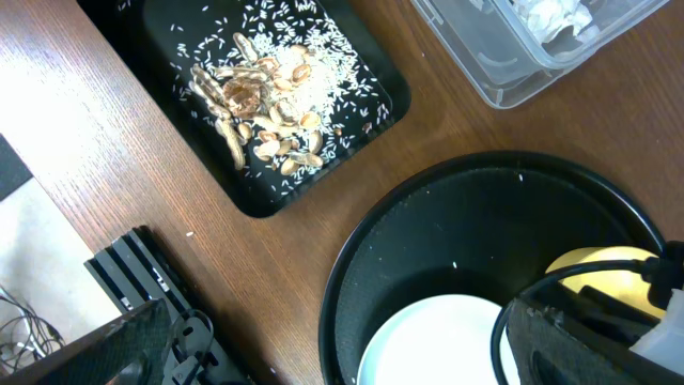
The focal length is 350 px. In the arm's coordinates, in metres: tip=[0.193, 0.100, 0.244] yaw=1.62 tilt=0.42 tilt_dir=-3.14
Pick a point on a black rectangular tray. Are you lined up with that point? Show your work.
Black rectangular tray: at (363, 112)
Going straight down, the gripper lands at: (336, 218)
Offset right in the image ≈ 0.026 m
Offset up in the image ≈ 0.107 m
Image right, in the arm's axes = (cos(yaw), sin(yaw)) = (cos(1.62), sin(1.62)) = (-0.049, 0.999)
Image up, in the arm's axes = (-sin(yaw), cos(yaw)) = (-0.999, -0.049)
Move = offset right × image right + offset up × image up = 0.026 × (-0.049, 0.999) + 0.107 × (-0.999, -0.049) = (-0.108, 0.021) m
New position = tip + move = (0.193, 0.100) + (-0.108, 0.021) = (0.085, 0.121) m
Distance to move = √((-0.108)² + 0.021²) = 0.110 m
Lined up (within 0.02 m)? 0.110 ≥ 0.02, so no
